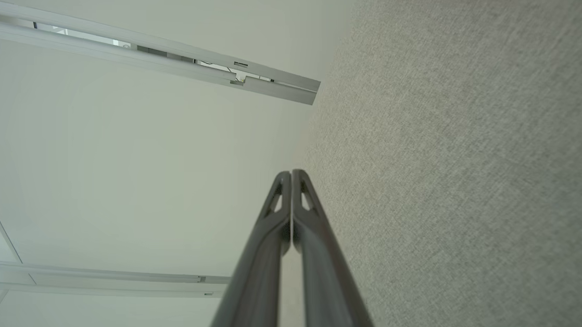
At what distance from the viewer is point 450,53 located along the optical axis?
0.169 m

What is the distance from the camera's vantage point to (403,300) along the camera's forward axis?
177mm

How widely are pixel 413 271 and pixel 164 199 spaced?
3.030 ft

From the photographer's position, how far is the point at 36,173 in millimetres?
784

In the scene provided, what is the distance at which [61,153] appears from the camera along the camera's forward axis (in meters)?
0.752

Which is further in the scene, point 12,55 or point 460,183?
point 12,55

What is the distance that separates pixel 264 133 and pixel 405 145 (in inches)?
25.06

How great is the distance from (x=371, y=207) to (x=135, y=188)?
89.3 cm

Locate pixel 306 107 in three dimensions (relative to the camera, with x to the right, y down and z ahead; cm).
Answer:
(4.6, -16.8, 76.6)

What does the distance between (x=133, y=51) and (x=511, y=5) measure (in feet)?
2.373

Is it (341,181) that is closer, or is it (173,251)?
(341,181)

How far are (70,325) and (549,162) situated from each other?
1458mm

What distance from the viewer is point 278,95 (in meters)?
0.734

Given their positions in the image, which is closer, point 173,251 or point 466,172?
point 466,172

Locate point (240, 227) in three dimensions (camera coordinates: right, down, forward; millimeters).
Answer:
(-211, 267, 1064)

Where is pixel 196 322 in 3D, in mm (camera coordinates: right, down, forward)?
(-422, 710, 1134)

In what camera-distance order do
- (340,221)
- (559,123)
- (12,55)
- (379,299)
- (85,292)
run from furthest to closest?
(85,292) > (12,55) > (340,221) > (379,299) > (559,123)

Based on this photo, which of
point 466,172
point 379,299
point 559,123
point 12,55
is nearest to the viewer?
point 559,123

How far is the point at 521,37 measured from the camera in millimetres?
129

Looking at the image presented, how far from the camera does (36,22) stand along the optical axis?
0.544 meters

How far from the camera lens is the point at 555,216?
0.109m

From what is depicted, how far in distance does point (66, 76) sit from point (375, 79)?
2.552 feet

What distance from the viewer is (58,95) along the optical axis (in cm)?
64.9
